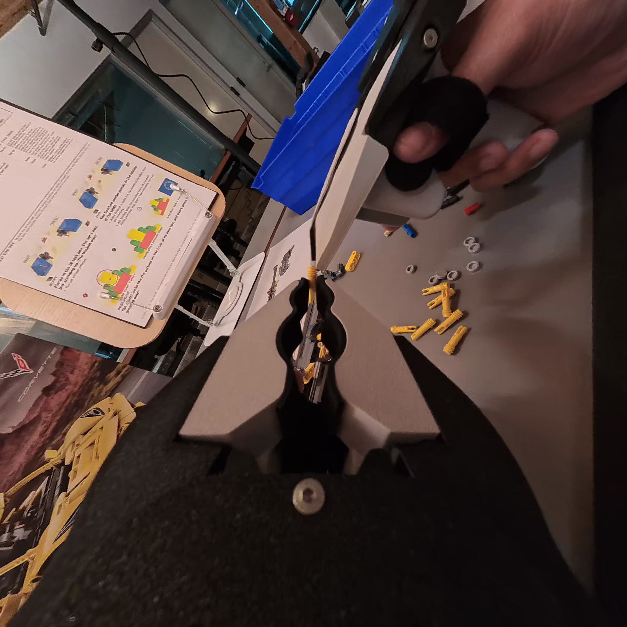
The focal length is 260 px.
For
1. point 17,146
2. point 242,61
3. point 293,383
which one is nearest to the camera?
point 293,383

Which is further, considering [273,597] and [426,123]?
[426,123]

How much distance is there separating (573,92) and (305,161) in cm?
31.8

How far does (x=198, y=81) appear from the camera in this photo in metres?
4.014

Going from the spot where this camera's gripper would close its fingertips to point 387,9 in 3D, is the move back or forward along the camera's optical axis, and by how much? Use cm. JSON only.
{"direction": "forward", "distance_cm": 22.4}

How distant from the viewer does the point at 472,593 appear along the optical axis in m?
0.039

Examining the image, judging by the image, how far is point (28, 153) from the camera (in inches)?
17.56

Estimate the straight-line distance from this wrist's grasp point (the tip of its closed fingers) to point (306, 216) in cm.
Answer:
37.2

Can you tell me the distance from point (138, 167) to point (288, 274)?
352 millimetres

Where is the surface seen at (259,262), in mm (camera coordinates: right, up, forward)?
(-116, 111, 569)

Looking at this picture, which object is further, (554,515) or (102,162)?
(102,162)

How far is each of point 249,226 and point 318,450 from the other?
159.55 inches

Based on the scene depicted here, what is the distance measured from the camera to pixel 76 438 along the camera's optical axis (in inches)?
13.43

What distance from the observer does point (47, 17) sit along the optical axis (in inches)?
114.02

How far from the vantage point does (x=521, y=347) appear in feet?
0.469

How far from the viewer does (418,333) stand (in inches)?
7.48

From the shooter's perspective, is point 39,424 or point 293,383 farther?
point 39,424

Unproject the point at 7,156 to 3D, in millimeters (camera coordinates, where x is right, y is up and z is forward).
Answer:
(-511, 263, 439)

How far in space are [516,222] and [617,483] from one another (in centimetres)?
15.0

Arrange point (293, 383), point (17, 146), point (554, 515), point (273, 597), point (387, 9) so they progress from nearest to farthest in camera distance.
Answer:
point (273, 597) < point (293, 383) < point (554, 515) < point (387, 9) < point (17, 146)

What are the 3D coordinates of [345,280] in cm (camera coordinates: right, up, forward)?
(3.7, 3.7, 29.8)

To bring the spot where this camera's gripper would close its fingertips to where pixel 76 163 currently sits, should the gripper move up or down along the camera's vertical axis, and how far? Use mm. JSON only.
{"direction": "up", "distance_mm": 247}

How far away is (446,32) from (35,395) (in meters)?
0.507

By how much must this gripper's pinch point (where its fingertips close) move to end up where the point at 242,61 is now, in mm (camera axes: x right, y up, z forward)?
(-1182, 4192, 4245)

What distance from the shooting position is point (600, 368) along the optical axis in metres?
0.107

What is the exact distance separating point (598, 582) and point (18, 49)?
5.030 metres

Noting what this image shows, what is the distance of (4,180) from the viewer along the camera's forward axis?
1.405 feet
